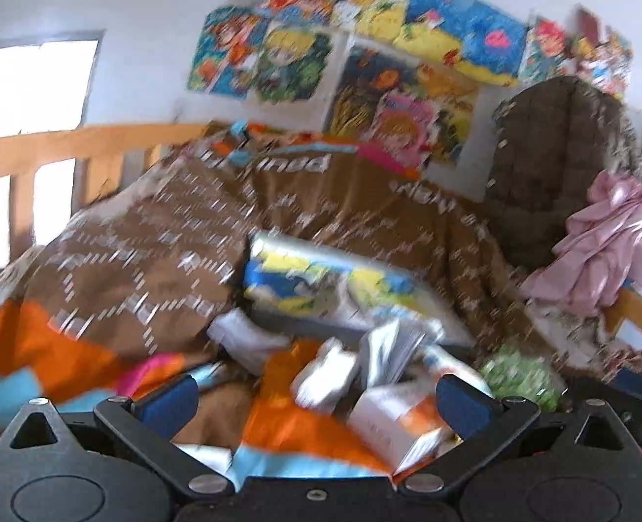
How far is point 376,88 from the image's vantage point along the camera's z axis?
1.270 m

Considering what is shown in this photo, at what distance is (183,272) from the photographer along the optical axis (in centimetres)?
39.4

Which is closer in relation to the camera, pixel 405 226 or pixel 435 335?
pixel 435 335

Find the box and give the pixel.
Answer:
(391, 430)

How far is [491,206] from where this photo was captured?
1089 millimetres

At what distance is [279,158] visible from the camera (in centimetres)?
96.6

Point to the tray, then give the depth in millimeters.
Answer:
[313, 324], 466 millimeters

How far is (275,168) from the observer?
2.995 feet

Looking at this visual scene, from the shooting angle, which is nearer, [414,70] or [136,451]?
[136,451]

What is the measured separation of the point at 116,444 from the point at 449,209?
99.7 centimetres

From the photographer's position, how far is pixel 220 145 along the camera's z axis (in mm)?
1048

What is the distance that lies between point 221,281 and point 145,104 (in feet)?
3.979

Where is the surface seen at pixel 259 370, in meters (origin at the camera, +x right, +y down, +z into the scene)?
(-0.061, 0.108, 0.350)

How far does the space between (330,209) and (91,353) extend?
636mm

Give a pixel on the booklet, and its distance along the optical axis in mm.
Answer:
[391,348], 406 mm

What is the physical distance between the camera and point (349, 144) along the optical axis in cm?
105.4

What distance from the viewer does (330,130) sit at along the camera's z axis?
1.325 m

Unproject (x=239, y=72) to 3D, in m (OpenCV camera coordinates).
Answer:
(-0.305, -0.723, 1.253)

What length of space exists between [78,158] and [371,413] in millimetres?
565

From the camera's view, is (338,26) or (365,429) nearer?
(365,429)
